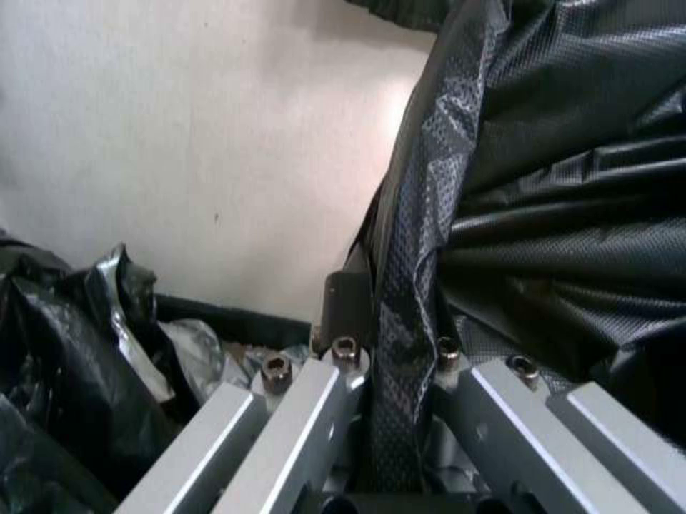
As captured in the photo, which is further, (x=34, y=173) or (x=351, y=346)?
(x=34, y=173)

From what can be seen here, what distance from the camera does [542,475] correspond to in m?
0.068

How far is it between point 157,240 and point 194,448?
15.46 inches

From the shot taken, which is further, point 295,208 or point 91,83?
point 295,208

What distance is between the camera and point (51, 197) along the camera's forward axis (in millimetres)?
372

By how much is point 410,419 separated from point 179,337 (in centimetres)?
32.7

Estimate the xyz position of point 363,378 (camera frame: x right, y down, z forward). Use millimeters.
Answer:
(5, 25, 99)

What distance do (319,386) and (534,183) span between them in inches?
4.91

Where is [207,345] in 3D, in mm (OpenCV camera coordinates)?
(-155, 74, 391)

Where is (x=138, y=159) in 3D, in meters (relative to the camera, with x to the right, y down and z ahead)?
(-0.213, -0.077, 0.358)

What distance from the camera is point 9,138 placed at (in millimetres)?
334

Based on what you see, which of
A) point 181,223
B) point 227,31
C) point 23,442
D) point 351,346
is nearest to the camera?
point 351,346

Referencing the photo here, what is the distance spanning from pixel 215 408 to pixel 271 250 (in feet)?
1.186

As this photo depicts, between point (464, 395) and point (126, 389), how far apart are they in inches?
12.30

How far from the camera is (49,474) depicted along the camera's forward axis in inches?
8.40

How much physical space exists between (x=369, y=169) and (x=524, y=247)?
0.244 m

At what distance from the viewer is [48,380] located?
0.276 m

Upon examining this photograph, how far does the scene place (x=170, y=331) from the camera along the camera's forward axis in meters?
0.355

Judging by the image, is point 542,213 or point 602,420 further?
point 542,213

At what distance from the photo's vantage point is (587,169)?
0.491 ft

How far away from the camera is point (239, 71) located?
1.053ft

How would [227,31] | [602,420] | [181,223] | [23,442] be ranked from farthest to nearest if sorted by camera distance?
[181,223]
[227,31]
[23,442]
[602,420]

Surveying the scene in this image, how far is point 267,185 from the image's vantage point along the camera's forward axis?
0.388 meters
